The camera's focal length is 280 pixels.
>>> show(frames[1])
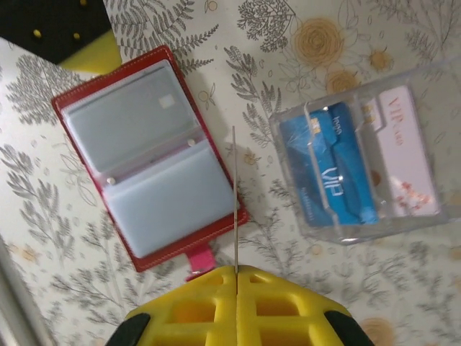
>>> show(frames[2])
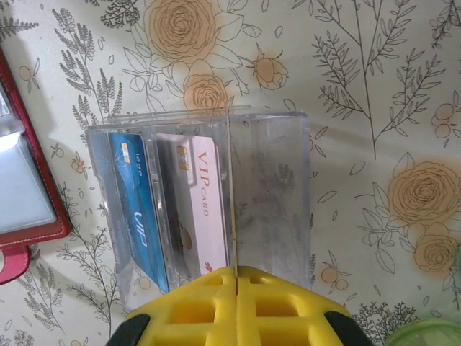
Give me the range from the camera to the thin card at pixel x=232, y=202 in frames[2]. 0.121m
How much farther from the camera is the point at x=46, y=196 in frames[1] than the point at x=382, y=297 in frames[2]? 0.046m
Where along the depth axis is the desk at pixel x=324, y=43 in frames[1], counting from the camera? 0.231m
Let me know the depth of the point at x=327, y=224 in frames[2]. 0.178m
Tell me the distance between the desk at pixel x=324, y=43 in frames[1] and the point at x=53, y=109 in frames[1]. 0.229m
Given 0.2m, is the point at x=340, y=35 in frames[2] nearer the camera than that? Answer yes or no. Yes
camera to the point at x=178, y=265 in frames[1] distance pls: 0.239m
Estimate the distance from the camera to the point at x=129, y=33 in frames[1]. 0.228m
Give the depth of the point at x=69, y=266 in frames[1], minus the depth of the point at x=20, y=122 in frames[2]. 0.059m
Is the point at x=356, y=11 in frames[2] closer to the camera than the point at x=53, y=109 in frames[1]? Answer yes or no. Yes
